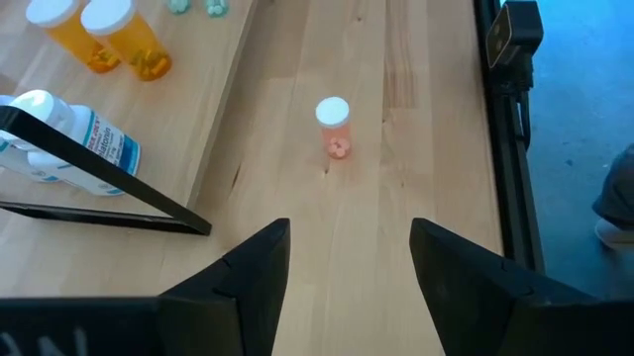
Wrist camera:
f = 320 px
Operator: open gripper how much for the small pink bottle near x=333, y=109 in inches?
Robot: 0.9
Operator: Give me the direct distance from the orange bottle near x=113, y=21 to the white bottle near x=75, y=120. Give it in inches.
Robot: 3.8
